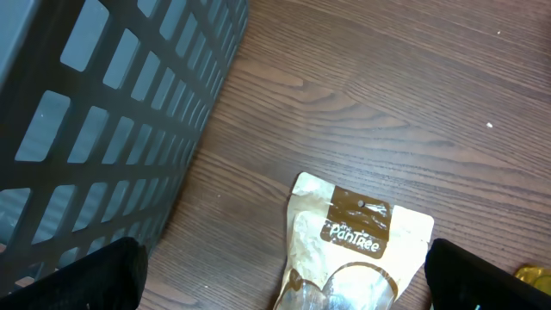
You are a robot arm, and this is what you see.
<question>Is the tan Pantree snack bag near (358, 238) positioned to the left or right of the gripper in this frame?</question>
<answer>right</answer>
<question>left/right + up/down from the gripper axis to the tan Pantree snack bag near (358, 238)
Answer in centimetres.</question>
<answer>right: 8.8cm; down: 13.9cm</answer>
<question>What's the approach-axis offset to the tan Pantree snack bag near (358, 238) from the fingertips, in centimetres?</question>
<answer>15.9cm</answer>
